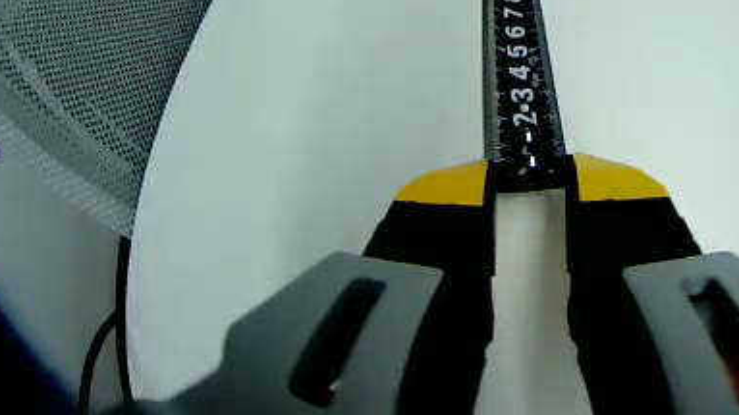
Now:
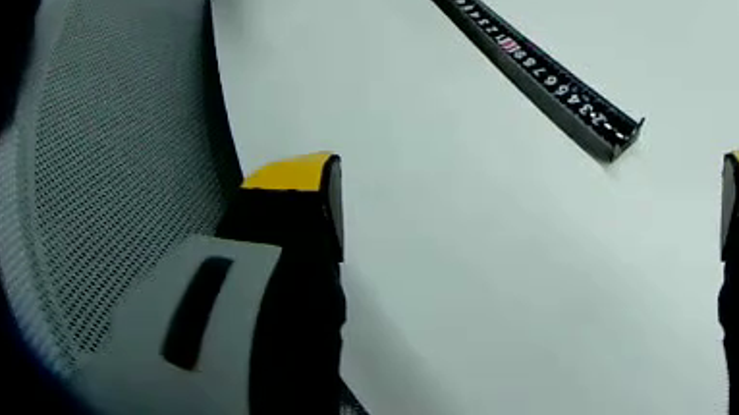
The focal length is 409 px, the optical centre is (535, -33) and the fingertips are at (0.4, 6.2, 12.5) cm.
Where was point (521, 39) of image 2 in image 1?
out of view
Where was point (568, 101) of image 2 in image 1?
[510, 69]
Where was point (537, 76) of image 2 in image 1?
[504, 18]
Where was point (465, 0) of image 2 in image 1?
out of view
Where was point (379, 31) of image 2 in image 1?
out of view
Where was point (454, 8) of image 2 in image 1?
out of view
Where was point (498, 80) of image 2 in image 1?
out of view
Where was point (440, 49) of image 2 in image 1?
out of view
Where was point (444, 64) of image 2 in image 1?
out of view
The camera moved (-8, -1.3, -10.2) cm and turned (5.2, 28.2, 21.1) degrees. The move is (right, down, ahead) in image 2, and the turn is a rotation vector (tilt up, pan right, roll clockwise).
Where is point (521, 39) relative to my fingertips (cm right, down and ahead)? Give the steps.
Same point in image 1: out of view, so can't triangulate
Estimated depth: about 27.2 cm
Right of the camera = (x - centre x) * depth / focal length = (521 - 535) * 27.2 / 409 = -0.9 cm
Down from the camera = (y - centre y) * depth / focal length = (39 - (-33)) * 27.2 / 409 = 4.8 cm
From the fingertips = (right, down, depth) - fingertips = (-0.9, 4.8, 27.2) - (0.4, 6.2, 12.5) = (-1.3, -1.4, 14.7) cm
Between the fingers? no
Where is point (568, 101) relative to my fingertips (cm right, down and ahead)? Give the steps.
Same point in image 1: (510, 69)
Lens distortion: small
Corrected for the turn = (510, 69) rotated by (-5.2, -28.2, -21.1) degrees = (341, 171)
Parallax in x = 341 - 568 = -227 px
Pixels from centre = 341 - 535 = -194 px
Depth = (focal length * move right - pixels from centre * move ahead) / parallax = (409 * (-8) - (-194) * (-10.2)) / (-227) = (-3272 - 1978.8) / (-227) = -5250.8 / (-227) = 23.1 cm
Right of the camera: about 1.9 cm
Down from the camera: about 7.9 cm
From the fingertips = (right, down, depth) - fingertips = (1.9, 7.9, 23.1) - (0.4, 6.2, 12.5) = (1.5, 1.7, 10.6) cm
Between the fingers? no
